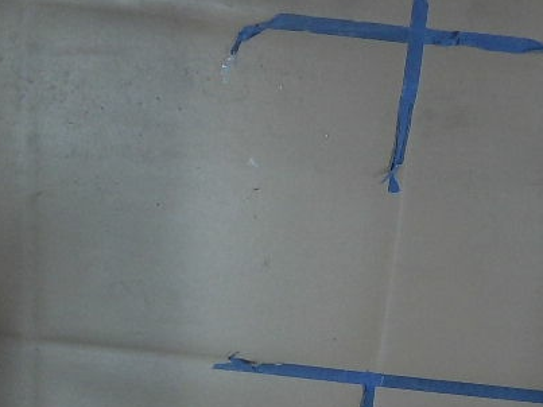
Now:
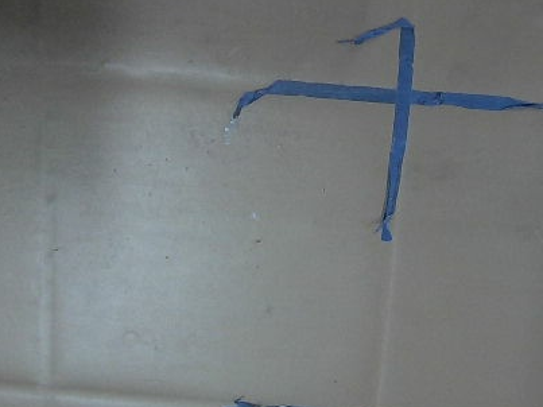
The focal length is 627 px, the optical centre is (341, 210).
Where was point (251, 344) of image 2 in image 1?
[246, 298]
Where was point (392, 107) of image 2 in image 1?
[404, 46]
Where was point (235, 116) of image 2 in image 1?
[233, 52]
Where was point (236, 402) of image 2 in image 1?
[230, 358]
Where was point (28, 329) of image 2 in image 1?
[10, 278]
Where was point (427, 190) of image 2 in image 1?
[439, 139]
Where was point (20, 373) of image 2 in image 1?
[2, 324]
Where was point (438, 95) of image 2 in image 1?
[455, 34]
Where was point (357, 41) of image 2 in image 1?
out of view
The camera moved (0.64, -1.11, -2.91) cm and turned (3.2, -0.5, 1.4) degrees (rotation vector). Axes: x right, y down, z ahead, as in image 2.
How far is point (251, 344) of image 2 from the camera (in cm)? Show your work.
In image 1: (246, 298)
Lens distortion: small
With the camera's turn undone = (246, 298) rotated by (-3.2, 0.5, -1.4) degrees = (253, 336)
Disparity in y = 336 - 344 = -8 px, too small to triangulate
Estimated depth ≈ 46.5 cm
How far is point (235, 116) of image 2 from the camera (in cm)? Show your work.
In image 1: (233, 52)
Lens distortion: small
With the camera's turn undone = (233, 52) rotated by (-3.2, 0.5, -1.4) degrees = (237, 92)
Disparity in y = 92 - 116 = -24 px
Pixels from centre = 92 - 210 = -118 px
Depth = (focal length * move down - pixels from centre * move ahead) / disparity = (627 * (-1.11) - (-118) * (-2.91)) / (-24) = (-695.97 - 343.38) / (-24) = -1039.35 / (-24) = 43.3 cm
